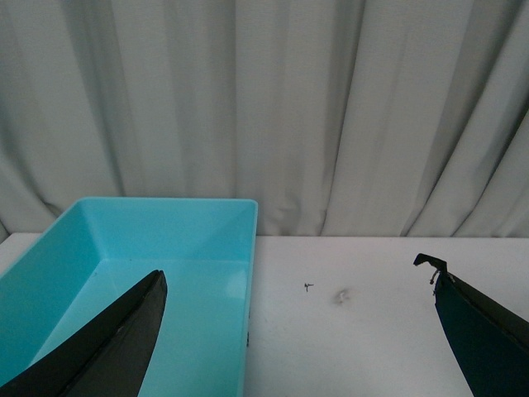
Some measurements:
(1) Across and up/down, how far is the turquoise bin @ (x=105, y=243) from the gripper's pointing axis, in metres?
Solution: To center the turquoise bin @ (x=105, y=243) on the tool axis, the gripper moves 0.237 metres left and 0.217 metres down.
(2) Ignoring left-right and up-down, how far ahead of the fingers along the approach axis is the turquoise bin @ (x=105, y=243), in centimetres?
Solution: The turquoise bin @ (x=105, y=243) lies ahead of the gripper tips, along the gripper axis, by 30.3 centimetres.
